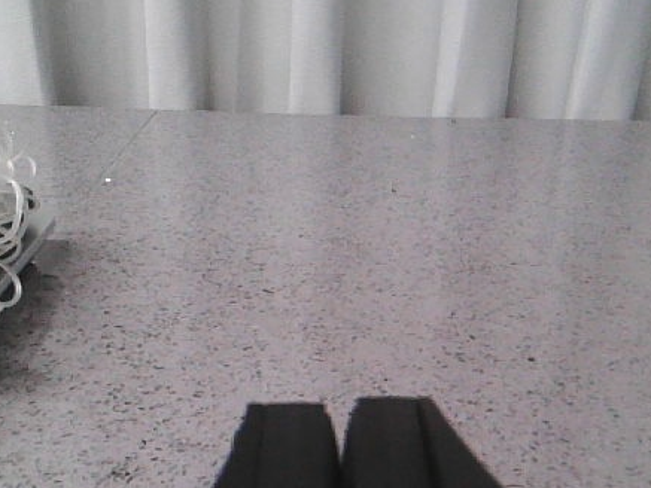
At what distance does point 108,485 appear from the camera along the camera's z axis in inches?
9.24

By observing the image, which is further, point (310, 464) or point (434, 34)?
point (434, 34)

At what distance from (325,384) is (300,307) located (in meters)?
0.07

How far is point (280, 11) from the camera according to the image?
2.206ft

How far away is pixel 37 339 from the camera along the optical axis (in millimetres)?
313

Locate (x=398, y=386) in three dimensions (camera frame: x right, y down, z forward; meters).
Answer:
(0.029, 0.056, 0.290)

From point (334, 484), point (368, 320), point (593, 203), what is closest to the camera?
point (334, 484)

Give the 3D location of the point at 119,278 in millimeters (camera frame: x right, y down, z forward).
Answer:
(-103, 18, 367)

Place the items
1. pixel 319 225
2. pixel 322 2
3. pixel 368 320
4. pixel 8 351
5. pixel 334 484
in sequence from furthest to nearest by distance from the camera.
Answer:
pixel 322 2 > pixel 319 225 > pixel 368 320 > pixel 8 351 > pixel 334 484

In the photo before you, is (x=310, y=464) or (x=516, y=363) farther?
(x=516, y=363)

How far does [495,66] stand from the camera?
27.64 inches

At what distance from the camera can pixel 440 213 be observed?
467 mm

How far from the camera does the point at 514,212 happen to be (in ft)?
1.55

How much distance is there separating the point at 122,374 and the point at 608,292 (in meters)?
0.24

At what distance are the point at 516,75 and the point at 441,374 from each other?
1.621ft

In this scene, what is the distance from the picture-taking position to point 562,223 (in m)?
0.46

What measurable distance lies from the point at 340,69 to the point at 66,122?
25.1cm

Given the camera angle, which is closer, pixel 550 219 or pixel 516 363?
pixel 516 363

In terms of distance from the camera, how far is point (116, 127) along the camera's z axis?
0.62 meters

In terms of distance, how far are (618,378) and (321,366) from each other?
12.2cm

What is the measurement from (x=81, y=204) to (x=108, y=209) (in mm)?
20

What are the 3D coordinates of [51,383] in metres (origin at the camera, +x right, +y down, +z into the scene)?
(-0.106, 0.054, 0.284)

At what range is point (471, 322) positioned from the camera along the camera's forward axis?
33.9cm
